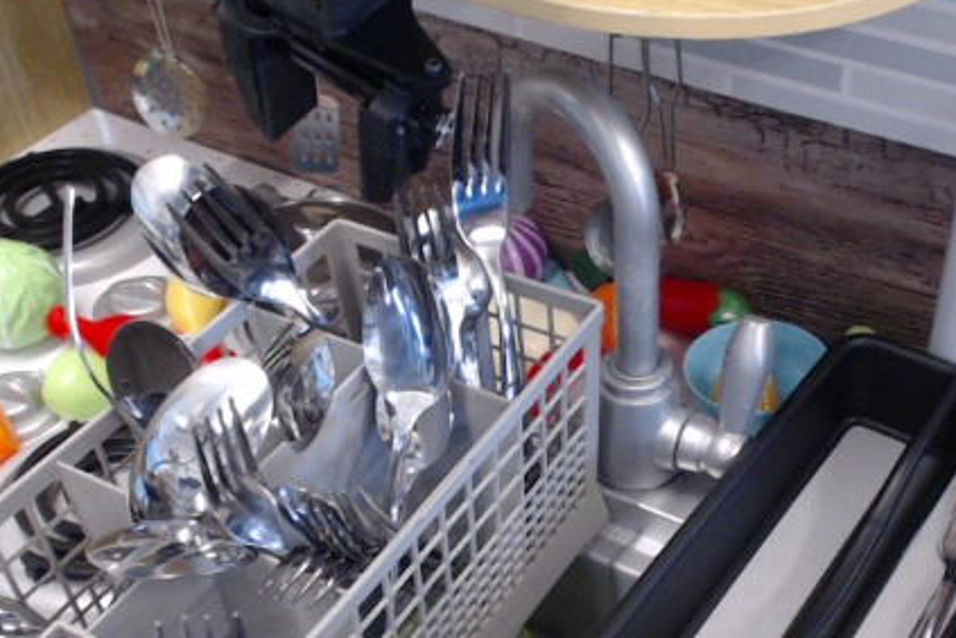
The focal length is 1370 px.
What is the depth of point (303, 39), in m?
0.462
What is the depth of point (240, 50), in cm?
48.8
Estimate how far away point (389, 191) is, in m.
0.505
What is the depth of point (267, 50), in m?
0.494
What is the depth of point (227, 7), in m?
0.482
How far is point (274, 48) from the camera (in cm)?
49.2
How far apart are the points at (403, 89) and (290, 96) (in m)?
0.075
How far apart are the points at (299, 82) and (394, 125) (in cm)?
7.5
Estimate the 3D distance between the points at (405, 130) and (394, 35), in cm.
3.1
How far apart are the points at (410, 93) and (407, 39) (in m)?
0.018
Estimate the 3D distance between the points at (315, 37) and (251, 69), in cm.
4.3
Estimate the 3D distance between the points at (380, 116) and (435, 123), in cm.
1.8
